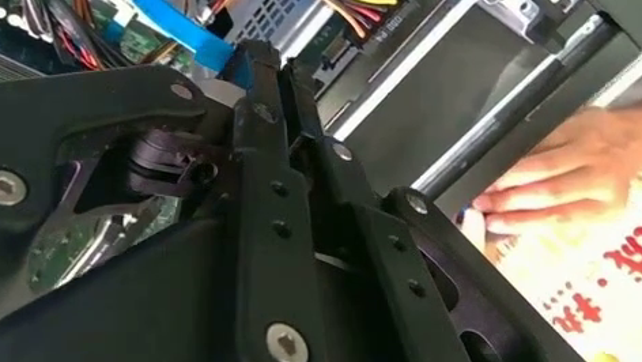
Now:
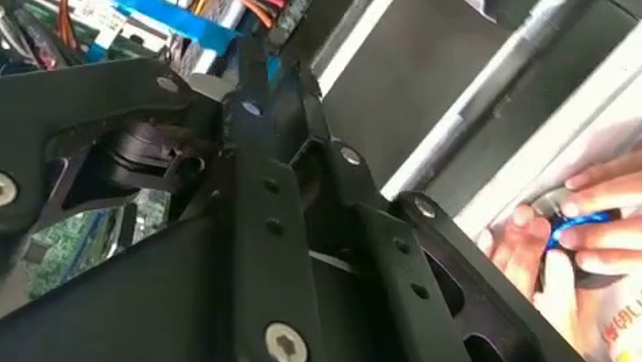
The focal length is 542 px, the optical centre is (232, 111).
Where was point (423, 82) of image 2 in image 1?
[435, 80]
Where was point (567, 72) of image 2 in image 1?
[584, 88]
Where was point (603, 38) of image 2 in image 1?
[614, 63]
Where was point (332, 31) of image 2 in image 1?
[402, 41]
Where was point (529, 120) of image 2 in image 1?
[548, 124]
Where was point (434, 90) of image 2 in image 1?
[450, 89]
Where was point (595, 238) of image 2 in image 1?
[504, 202]
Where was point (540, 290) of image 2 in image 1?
hidden
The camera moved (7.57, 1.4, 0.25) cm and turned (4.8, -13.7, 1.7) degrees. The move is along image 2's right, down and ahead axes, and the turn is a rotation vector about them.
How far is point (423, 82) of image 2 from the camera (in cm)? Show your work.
In image 1: (435, 80)
Lens distortion: small
Without the rotation = (435, 80) rotated by (-4.8, 13.7, -1.7) degrees = (600, 116)
Shift in x = 600 - 423 = 177 px
Pixels from centre = 600 - 232 = 368 px
Depth = (focal length * move right - pixels from centre * move ahead) / shift = (542 * 7.57 - 368 * 0.25) / 177 = (4102.94 - 92) / 177 = 4010.94 / 177 = 22.7 cm
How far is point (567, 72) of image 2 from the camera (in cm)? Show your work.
In image 1: (584, 88)
Lens distortion: small
Without the rotation = (584, 88) rotated by (-4.8, 13.7, -1.7) degrees = (806, 119)
Shift in x = 806 - 567 = 239 px
Pixels from centre = 806 - 232 = 574 px
Depth = (focal length * move right - pixels from centre * move ahead) / shift = (542 * 7.57 - 574 * 0.25) / 239 = (4102.94 - 143.5) / 239 = 3959.44 / 239 = 16.6 cm
